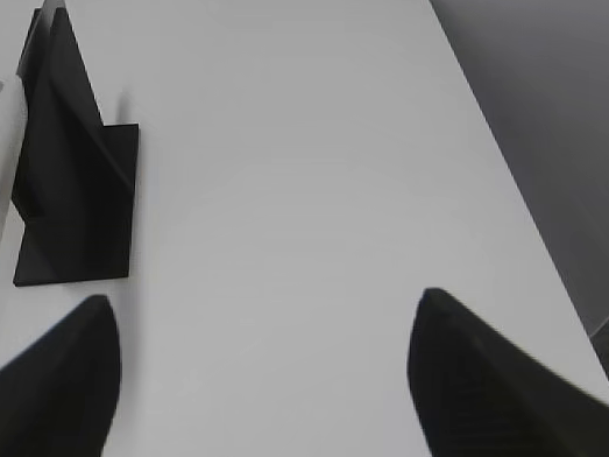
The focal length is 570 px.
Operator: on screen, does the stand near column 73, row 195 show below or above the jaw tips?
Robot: above
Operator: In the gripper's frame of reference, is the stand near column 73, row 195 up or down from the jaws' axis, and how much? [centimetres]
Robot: down 7.1
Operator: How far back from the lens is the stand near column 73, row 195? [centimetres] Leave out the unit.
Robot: 38.4
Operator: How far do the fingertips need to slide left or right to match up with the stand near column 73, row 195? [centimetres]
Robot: left 12.5
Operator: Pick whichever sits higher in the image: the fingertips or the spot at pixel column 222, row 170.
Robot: the spot at pixel column 222, row 170
